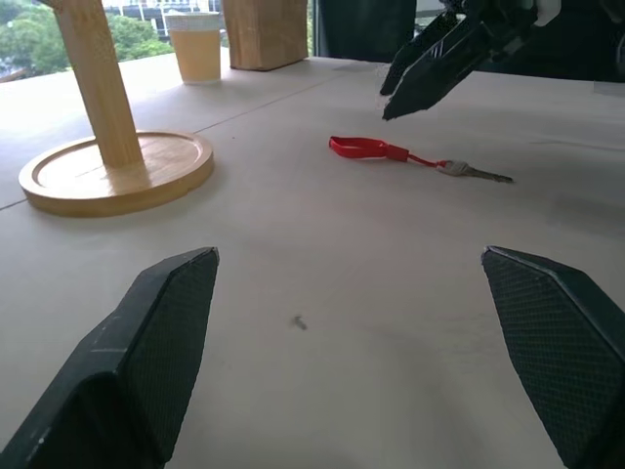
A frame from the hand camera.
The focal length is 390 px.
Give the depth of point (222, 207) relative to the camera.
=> About 232 millimetres.
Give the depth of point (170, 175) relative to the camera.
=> About 251 millimetres.
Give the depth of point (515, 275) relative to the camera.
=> About 86 millimetres.
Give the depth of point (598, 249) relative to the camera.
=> About 192 millimetres.
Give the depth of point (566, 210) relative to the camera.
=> About 226 millimetres.
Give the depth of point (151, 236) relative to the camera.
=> About 205 millimetres.
